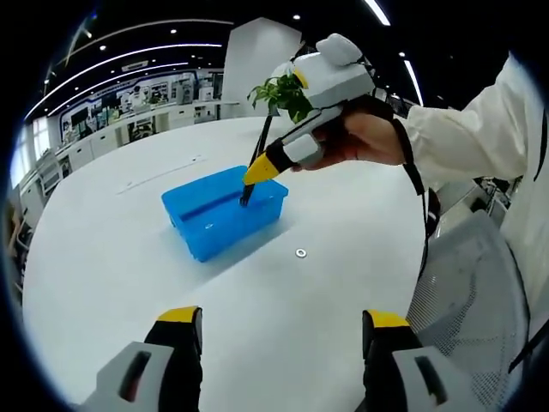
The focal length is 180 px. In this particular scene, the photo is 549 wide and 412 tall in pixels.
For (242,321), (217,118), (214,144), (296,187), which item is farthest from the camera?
(217,118)

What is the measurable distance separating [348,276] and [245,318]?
0.15m

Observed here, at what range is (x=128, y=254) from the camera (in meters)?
0.20

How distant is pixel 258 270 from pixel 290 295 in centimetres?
5.2

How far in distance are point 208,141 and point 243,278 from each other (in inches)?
22.37

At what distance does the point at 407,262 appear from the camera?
264 millimetres

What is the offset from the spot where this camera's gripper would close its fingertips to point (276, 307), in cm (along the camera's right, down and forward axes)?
(-1.1, 4.2, 7.5)

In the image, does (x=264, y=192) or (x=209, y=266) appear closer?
(x=209, y=266)

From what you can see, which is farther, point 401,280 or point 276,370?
point 401,280

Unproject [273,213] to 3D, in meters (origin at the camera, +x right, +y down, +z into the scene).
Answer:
(-0.015, -0.011, 0.287)

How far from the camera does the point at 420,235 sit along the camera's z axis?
328 millimetres

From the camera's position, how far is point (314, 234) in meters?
0.29

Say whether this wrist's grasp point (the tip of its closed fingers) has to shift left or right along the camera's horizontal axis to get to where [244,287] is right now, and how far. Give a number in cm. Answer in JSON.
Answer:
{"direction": "left", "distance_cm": 5.1}

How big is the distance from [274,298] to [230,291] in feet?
0.18

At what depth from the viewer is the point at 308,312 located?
19.0cm

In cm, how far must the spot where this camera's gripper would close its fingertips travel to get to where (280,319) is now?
8.3

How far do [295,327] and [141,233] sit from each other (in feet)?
0.90

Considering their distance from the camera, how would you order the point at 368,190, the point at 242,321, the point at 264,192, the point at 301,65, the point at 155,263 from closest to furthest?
the point at 301,65 → the point at 242,321 → the point at 155,263 → the point at 264,192 → the point at 368,190

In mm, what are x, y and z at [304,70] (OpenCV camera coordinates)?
(21, -146, 132)

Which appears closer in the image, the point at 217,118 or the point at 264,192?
the point at 264,192

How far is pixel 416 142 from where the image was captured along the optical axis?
14.6 cm

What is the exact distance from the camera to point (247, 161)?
1.548 feet

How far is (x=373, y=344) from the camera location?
0.06 meters

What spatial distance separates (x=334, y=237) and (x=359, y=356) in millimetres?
190

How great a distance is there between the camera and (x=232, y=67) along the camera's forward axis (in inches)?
77.50

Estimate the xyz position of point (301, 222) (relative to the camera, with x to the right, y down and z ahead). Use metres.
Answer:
(0.032, 0.005, 0.309)

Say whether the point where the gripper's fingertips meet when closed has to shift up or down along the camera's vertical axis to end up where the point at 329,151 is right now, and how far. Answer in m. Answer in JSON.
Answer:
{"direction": "up", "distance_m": 0.141}
